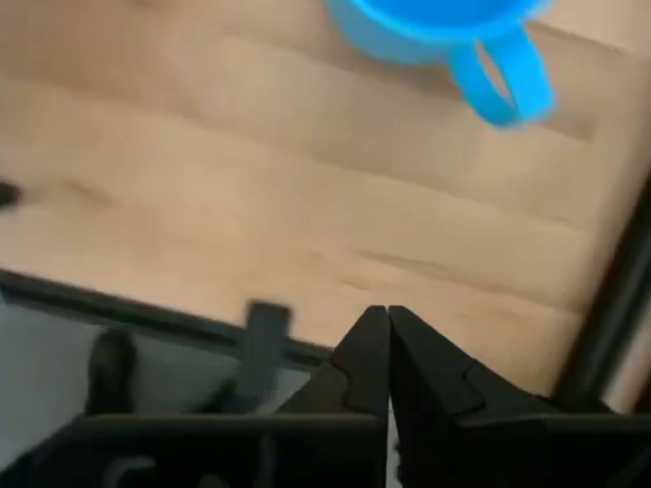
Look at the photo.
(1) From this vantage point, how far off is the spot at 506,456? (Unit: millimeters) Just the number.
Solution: 44
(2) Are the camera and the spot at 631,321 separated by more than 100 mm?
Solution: yep
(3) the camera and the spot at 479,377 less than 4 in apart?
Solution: yep
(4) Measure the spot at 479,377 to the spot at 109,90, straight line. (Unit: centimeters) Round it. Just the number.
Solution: 22
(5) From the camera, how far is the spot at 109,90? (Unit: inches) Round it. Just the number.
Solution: 9
